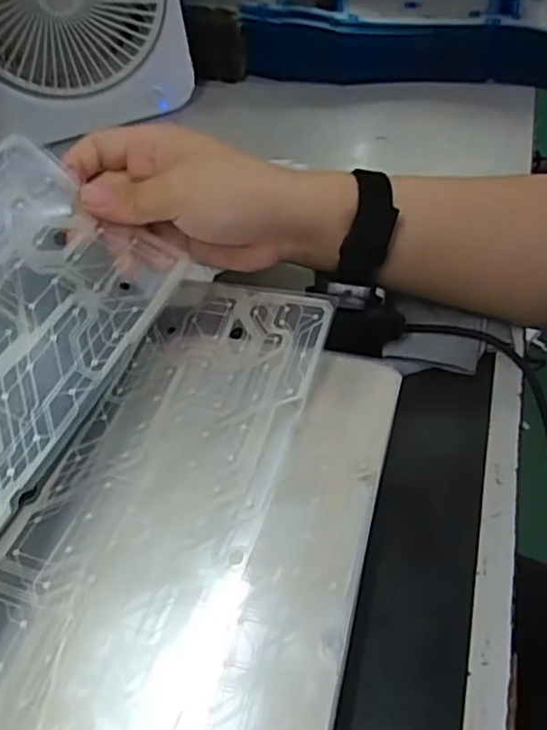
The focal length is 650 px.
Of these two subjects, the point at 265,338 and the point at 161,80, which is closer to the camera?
the point at 265,338

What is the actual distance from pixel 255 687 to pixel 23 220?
0.850ft

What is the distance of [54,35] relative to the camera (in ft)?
1.82

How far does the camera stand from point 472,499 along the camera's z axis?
35.7 centimetres

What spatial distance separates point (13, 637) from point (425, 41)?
0.61 metres

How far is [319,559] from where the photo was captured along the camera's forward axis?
31.5 cm

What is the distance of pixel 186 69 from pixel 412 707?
0.55 metres

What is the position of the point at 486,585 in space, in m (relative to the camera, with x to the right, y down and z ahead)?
(0.108, 0.112, 0.325)

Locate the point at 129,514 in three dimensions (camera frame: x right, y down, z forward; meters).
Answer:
(-0.074, 0.077, 0.339)

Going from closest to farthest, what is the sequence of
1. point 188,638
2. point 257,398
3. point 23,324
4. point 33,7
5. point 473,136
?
point 188,638 < point 23,324 < point 257,398 < point 33,7 < point 473,136

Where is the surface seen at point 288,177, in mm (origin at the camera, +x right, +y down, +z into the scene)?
(9, -106, 367)

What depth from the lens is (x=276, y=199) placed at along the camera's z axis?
35.9 centimetres

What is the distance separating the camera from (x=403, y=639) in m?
0.31

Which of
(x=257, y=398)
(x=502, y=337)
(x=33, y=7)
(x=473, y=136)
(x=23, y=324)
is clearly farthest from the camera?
(x=473, y=136)

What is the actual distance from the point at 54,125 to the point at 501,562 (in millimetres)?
522

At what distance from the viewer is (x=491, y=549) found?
0.34m

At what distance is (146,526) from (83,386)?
0.255 feet

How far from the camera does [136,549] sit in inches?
12.88

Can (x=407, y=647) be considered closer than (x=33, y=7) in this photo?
Yes

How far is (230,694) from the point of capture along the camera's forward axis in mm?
279

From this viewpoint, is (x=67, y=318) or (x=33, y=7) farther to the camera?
(x=33, y=7)

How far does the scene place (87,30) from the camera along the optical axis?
0.56 meters

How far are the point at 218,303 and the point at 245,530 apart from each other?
14.8 cm
